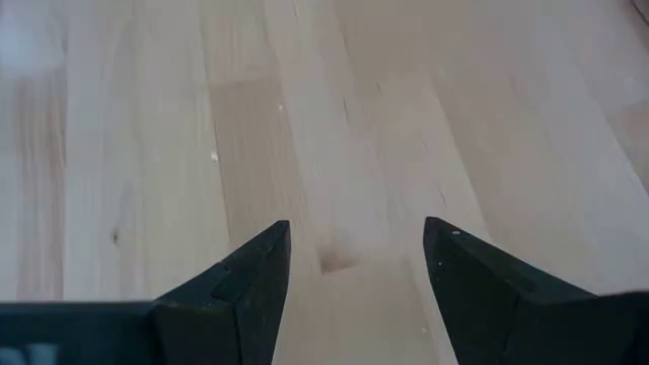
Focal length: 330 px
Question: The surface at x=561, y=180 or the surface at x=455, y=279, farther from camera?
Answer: the surface at x=561, y=180

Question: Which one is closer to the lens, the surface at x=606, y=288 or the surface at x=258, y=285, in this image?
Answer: the surface at x=258, y=285

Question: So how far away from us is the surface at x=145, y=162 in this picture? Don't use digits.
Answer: one hundred ninety-six millimetres

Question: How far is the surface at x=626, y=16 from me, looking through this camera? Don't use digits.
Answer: two hundred sixteen millimetres

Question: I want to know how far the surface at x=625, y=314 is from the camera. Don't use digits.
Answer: forty-three millimetres

